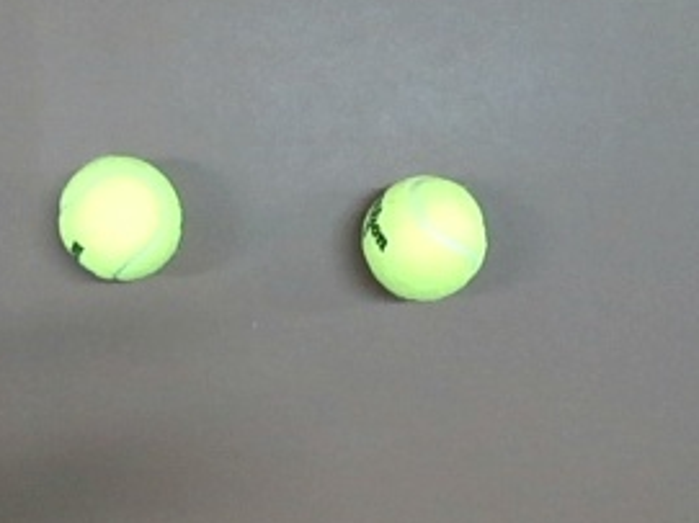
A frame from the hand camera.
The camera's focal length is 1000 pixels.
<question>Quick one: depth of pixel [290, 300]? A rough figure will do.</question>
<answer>about 585 mm</answer>
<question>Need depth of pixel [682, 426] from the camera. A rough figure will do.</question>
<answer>about 621 mm</answer>
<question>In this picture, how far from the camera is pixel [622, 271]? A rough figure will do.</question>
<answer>about 609 mm</answer>
